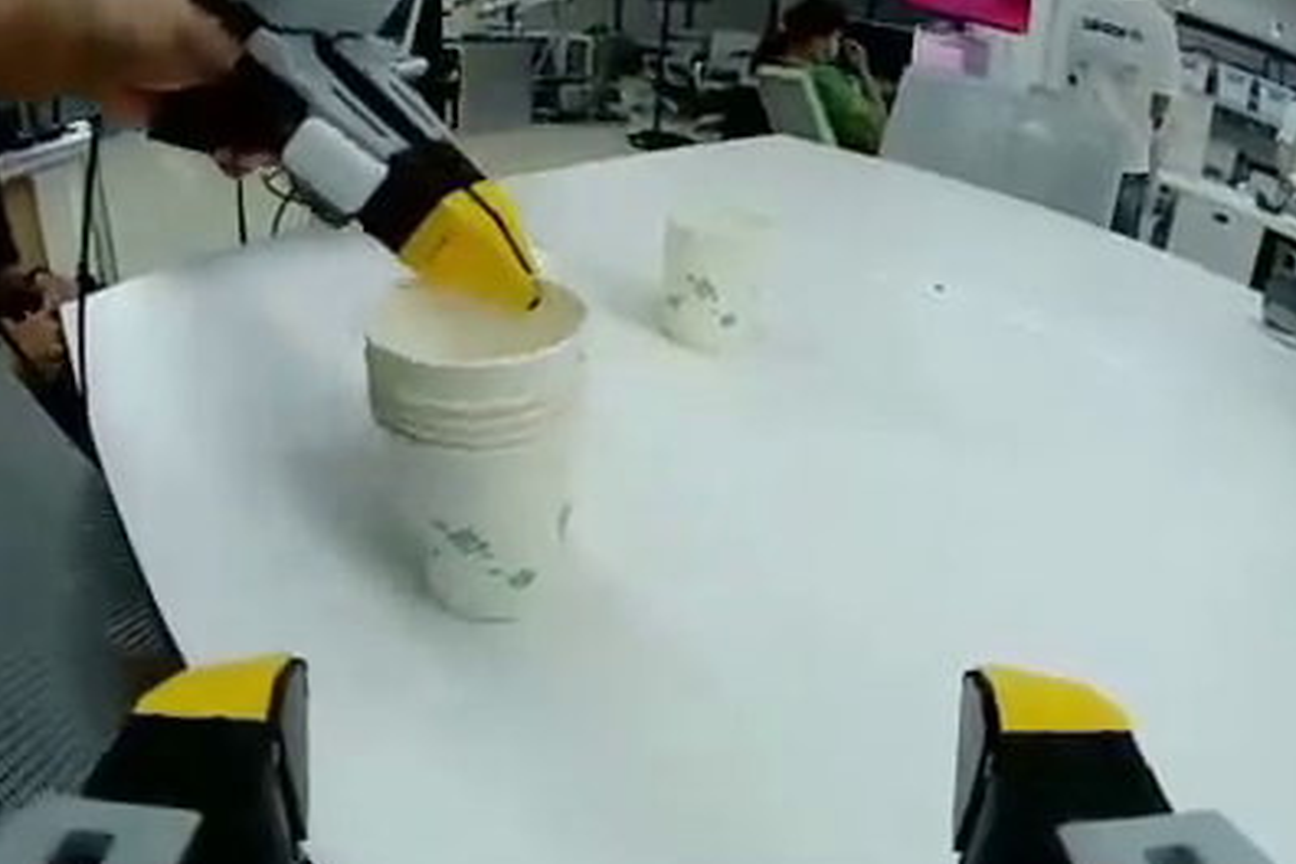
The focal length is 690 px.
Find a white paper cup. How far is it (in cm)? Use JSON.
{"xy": [476, 384], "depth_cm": 19.1}
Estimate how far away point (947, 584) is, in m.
0.262
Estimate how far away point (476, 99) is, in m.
4.819
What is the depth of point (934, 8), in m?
2.515
